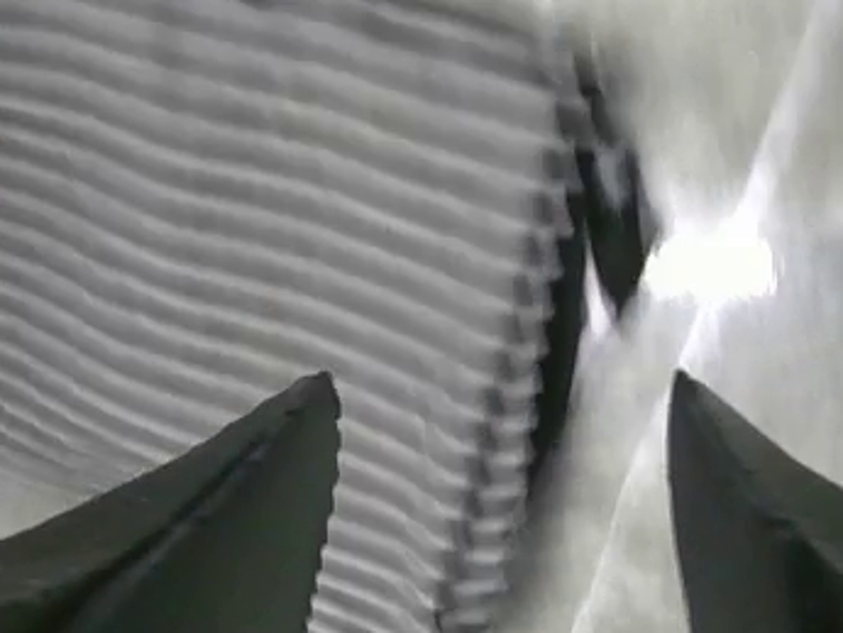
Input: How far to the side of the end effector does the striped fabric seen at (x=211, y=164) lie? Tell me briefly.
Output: For the striped fabric: 8.6 centimeters to the left.
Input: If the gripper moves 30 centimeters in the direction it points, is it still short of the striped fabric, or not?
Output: No
